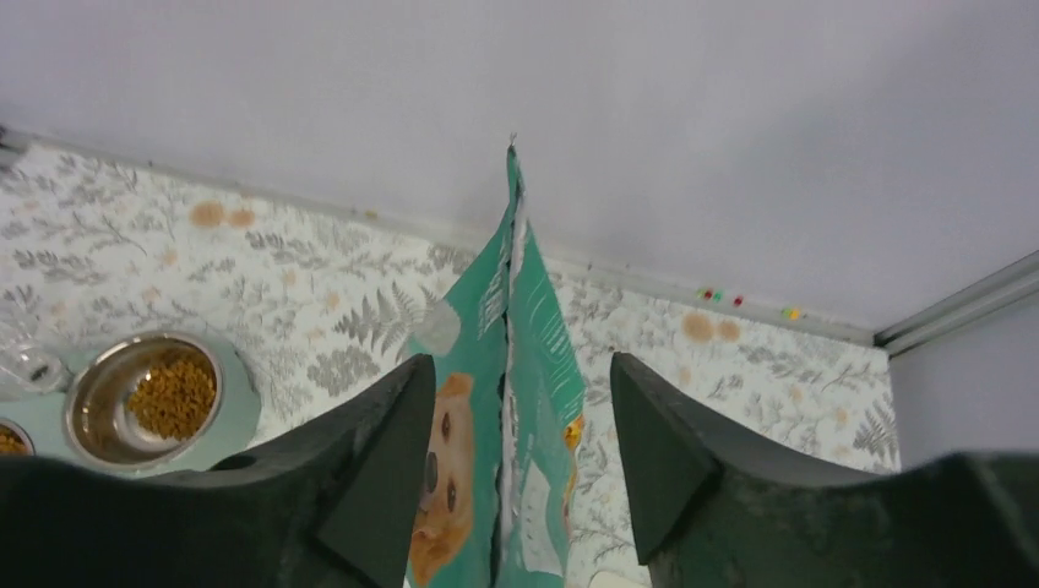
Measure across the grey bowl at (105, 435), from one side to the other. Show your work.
Physical span ~ 12.2 cm
Edges: (110, 348), (177, 455)
Span in pixels = sqrt((177 - 110)**2 + (455 - 348)**2) = 126 px
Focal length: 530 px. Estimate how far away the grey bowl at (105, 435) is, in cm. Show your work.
Distance from the camera = focal length * physical span / span in pixels = 530 * 12.2 / 126 = 51.3 cm
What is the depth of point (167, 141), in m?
0.625
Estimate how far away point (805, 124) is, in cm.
43.9
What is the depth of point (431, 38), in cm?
43.3
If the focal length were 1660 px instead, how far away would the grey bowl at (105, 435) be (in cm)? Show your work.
Distance from the camera = focal length * physical span / span in pixels = 1660 * 12.2 / 126 = 160.7 cm
